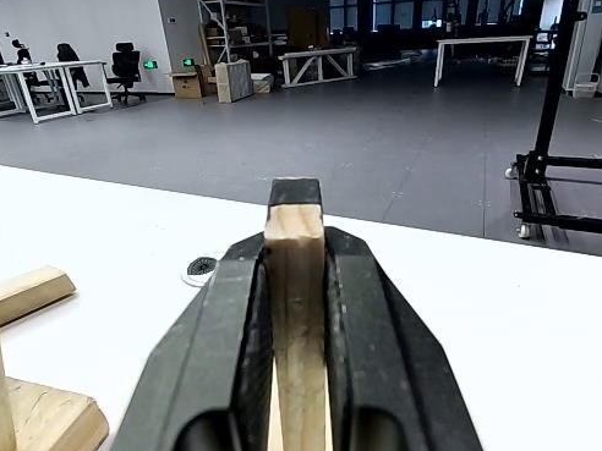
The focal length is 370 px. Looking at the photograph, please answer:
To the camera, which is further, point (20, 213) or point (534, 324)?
point (20, 213)

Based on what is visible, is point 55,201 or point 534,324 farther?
point 55,201

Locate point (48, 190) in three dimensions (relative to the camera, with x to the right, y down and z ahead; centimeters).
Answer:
(-35.0, -4.9, 50.0)

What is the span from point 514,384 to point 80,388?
9.50 inches

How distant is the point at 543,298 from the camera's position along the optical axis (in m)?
0.264

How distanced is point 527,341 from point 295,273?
8.40 inches

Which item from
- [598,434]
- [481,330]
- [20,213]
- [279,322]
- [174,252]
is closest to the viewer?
[279,322]

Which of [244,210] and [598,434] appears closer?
[598,434]

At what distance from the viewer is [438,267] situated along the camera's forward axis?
0.986 feet

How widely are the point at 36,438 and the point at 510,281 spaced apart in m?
0.301

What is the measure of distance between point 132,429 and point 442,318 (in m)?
0.233

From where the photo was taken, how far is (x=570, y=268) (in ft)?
0.955

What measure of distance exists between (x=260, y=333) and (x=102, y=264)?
1.036 ft

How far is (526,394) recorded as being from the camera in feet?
0.660

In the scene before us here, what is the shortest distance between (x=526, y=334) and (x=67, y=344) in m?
0.293

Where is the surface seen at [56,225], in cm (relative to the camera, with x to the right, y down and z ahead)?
(-27.3, 0.0, 40.5)

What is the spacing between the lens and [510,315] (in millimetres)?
251

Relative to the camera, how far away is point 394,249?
0.324 meters

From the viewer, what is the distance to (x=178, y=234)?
14.66 inches

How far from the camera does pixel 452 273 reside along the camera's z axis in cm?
29.3

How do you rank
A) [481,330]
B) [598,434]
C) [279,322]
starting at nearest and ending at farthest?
[279,322]
[598,434]
[481,330]

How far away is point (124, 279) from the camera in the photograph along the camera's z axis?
30.7 cm

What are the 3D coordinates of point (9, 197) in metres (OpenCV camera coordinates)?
(-0.394, -0.038, 0.486)
